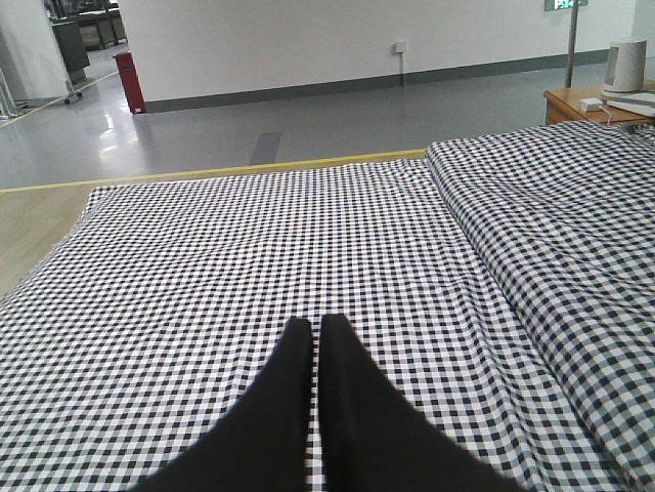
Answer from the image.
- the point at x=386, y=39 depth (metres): 4.30
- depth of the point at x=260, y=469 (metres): 0.06
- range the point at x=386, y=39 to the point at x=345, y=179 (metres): 3.27
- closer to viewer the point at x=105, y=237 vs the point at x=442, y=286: point at x=442, y=286
